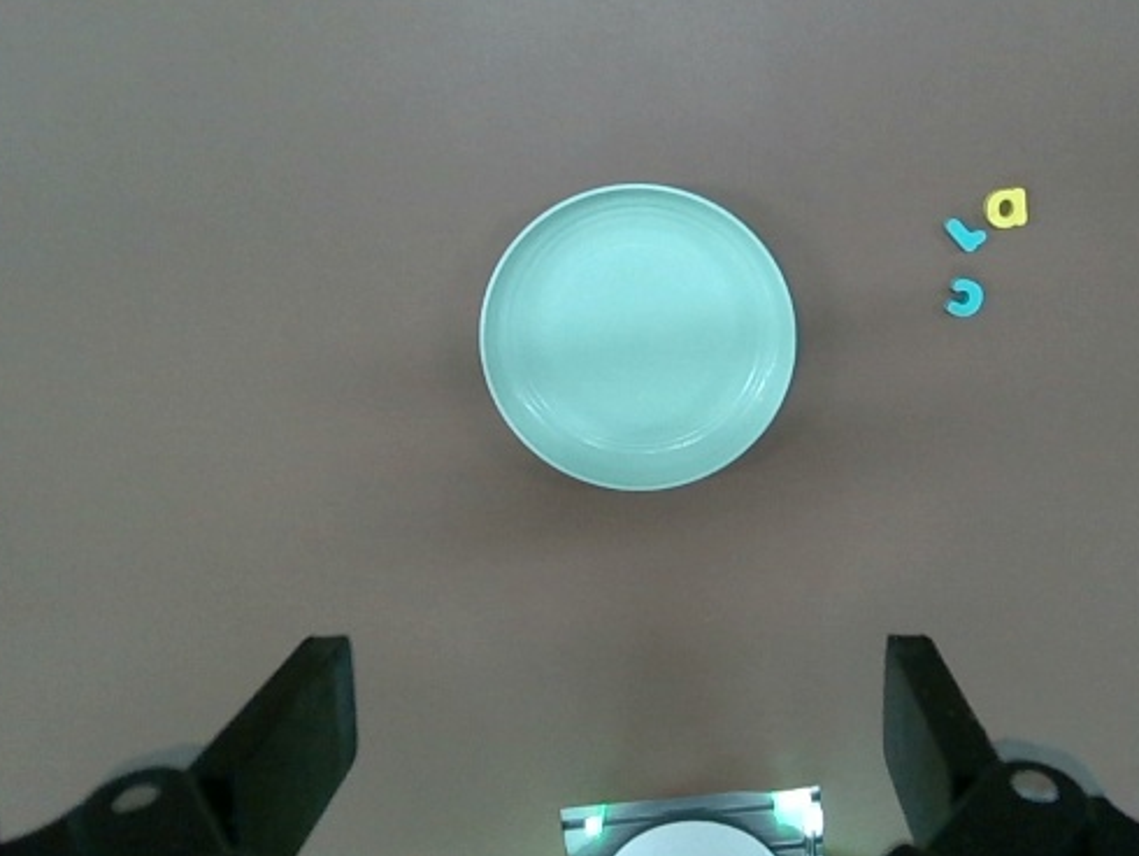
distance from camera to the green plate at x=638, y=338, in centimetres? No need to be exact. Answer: Its depth is about 59 cm.
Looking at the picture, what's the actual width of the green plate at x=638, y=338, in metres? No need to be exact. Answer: 0.20 m, roughly.
